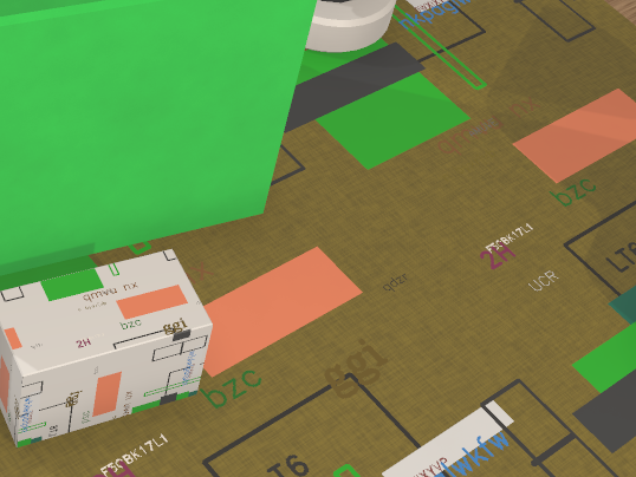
Operator: Can you measure the box seen at (x=95, y=345) to the spot at (x=96, y=233)? [centimetres] Answer in JSON.
Robot: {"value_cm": 15}
Operator: Can you measure the spot at (x=64, y=237) to the spot at (x=25, y=100)? [centimetres] Answer in JSON.
Robot: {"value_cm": 14}
Operator: Can you measure the spot at (x=114, y=165) to the spot at (x=17, y=36)? [centimetres] Answer in JSON.
Robot: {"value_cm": 14}
